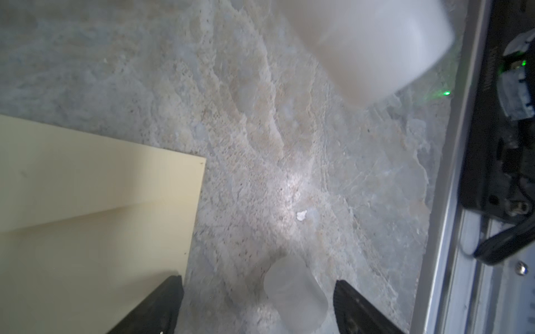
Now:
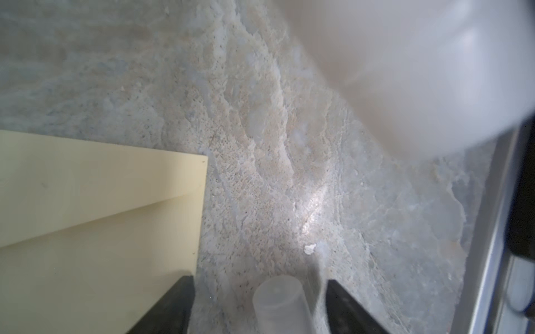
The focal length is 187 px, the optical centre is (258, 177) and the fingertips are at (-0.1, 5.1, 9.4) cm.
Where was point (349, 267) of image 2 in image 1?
[336, 229]
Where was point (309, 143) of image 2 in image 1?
[297, 117]
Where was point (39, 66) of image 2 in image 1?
[6, 34]
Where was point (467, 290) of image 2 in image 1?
[431, 241]
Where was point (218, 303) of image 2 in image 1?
[218, 273]
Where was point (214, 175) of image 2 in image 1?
[208, 149]
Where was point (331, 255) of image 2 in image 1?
[320, 219]
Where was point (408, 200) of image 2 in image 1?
[383, 166]
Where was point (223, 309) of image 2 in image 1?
[223, 278]
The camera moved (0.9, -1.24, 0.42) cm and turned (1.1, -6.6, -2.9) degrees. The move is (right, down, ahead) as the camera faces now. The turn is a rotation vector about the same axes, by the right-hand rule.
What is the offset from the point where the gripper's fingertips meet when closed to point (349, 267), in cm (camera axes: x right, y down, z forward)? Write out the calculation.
Same point in image 1: (336, 229)
Lens distortion: small, but non-square pixels can throw off triangulation
Estimated depth ≈ 11.0 cm
Right of the camera ≈ 5.3 cm
Down from the camera ≈ 5.0 cm
From the fingertips = (right, down, depth) - fingertips = (5.3, 5.0, 11.0) - (-0.1, 5.1, 9.4) = (5.4, -0.1, 1.6) cm
Would the fingertips close on that exact spot? no
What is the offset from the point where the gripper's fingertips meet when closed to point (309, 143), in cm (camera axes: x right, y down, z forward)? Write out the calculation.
Same point in image 1: (297, 117)
Lens distortion: small, but non-square pixels can throw off triangulation
Estimated depth ≈ 10.9 cm
Right of the camera ≈ 3.0 cm
Down from the camera ≈ -1.8 cm
From the fingertips = (right, down, depth) - fingertips = (3.0, -1.8, 10.9) - (-0.1, 5.1, 9.4) = (3.1, -6.9, 1.5) cm
Would the fingertips close on that exact spot? no
